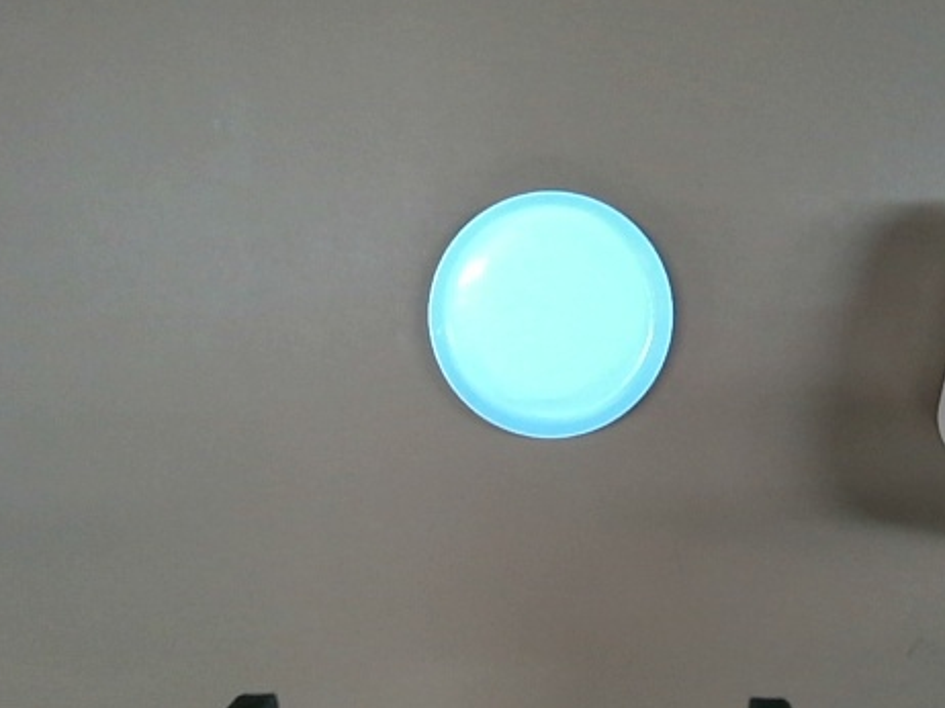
1. Is the worktop at (211, 559) closer to the image's left edge than to its right edge?
Yes
2. If this photo were cut into a left photo and a right photo, which one, right or left, would the worktop at (211, 559) mostly be missing from?
Right
